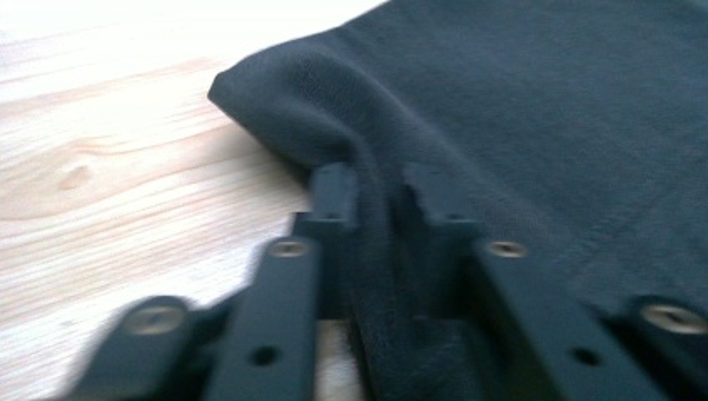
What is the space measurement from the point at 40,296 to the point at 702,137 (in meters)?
0.220

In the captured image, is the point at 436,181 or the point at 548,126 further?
the point at 548,126

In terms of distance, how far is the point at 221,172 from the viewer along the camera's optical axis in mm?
120

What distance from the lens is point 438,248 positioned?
0.261 feet

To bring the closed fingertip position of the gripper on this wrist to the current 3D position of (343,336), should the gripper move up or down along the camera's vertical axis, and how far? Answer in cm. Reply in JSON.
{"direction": "down", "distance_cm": 2.7}

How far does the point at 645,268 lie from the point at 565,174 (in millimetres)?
34

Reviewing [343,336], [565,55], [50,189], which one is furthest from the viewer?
[565,55]

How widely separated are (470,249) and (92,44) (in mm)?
161

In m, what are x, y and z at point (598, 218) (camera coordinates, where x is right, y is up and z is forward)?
(0.074, -0.005, 0.107)

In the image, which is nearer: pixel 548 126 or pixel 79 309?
pixel 79 309

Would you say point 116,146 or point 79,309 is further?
point 116,146

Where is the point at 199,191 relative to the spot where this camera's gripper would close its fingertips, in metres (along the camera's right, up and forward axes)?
(-0.060, 0.009, 0.004)

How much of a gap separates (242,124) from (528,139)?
94mm

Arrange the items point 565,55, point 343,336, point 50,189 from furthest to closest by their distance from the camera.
point 565,55 > point 50,189 > point 343,336

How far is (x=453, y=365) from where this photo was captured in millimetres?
84

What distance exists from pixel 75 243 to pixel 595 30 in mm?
222

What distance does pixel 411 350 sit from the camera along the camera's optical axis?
0.086 metres

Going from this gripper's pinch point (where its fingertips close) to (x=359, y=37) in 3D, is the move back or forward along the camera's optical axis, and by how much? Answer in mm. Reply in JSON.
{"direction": "forward", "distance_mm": 31}

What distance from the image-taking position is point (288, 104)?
0.349 ft

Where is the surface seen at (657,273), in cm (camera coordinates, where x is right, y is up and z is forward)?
(8.5, -2.1, 10.0)

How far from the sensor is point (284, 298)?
2.38 inches

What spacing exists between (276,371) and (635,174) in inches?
5.11

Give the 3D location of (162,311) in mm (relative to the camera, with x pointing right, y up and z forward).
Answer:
(-32, -19, 60)

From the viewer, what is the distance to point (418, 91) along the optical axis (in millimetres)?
132

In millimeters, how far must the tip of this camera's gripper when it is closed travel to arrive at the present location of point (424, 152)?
24

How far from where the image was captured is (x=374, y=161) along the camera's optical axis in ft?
0.360

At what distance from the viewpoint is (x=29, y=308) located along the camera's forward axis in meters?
0.096
